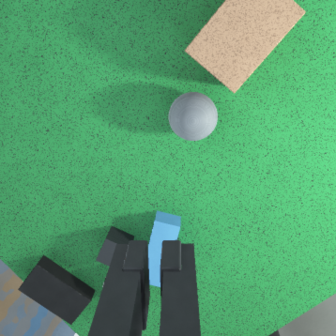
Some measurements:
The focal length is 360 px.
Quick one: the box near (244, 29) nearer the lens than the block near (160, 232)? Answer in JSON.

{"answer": true}

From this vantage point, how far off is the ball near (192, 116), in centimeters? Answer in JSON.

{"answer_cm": 38.6}

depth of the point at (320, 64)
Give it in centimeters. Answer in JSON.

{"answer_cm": 41.4}

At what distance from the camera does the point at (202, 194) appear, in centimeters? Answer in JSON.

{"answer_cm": 47.5}

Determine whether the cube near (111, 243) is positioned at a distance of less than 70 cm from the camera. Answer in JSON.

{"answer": true}

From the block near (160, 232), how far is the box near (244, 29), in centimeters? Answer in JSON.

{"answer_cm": 26.1}

